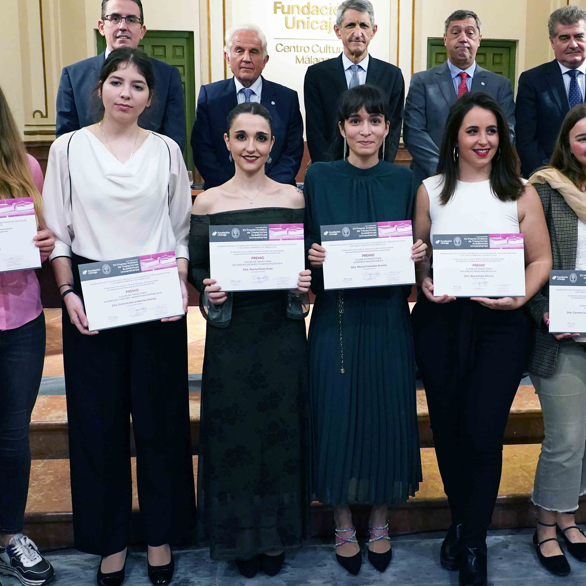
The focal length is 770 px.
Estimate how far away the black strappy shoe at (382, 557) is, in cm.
284.7
